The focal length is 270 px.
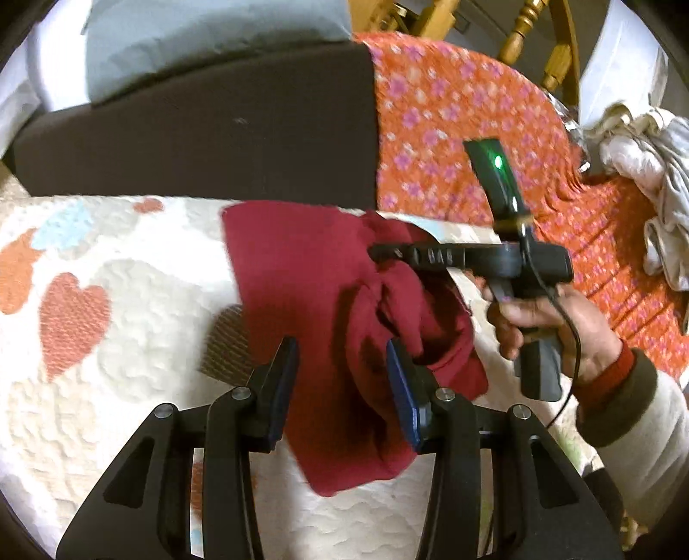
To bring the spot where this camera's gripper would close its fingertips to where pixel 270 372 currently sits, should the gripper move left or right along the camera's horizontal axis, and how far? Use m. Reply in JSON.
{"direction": "left", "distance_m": 0.025}

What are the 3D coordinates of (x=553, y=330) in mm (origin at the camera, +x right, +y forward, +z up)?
(159, 150, -36)

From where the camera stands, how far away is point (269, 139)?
0.295m

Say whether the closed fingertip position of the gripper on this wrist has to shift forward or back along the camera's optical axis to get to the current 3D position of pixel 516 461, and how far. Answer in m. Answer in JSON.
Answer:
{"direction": "back", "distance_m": 0.084}

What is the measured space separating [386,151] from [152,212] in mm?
330

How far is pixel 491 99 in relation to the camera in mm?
313

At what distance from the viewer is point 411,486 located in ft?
0.543

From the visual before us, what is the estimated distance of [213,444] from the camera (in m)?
0.052

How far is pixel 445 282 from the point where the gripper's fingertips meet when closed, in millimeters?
96

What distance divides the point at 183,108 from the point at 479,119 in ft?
1.455

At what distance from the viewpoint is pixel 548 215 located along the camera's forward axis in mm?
565

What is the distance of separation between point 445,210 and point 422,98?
260mm

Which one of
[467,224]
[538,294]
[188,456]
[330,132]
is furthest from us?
[467,224]

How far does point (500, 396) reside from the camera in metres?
0.272

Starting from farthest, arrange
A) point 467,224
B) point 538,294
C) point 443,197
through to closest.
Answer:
point 467,224 → point 443,197 → point 538,294

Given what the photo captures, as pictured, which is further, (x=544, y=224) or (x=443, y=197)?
(x=544, y=224)

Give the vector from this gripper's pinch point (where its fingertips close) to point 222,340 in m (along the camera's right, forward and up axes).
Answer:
(-0.095, 0.065, -0.012)

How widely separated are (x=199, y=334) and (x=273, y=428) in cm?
15.2

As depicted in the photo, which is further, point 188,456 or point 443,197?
point 443,197

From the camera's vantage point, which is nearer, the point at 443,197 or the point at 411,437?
the point at 411,437

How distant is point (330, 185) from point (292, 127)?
109 millimetres

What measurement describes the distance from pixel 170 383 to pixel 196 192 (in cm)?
25.2

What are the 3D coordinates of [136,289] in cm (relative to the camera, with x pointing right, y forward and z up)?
(-17.6, 18.0, -0.6)

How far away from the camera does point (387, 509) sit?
5.84 inches

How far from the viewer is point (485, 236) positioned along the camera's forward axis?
0.578 m

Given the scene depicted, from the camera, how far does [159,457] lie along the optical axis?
4.5 centimetres

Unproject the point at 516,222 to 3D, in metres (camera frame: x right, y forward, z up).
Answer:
(0.113, 0.142, 0.039)
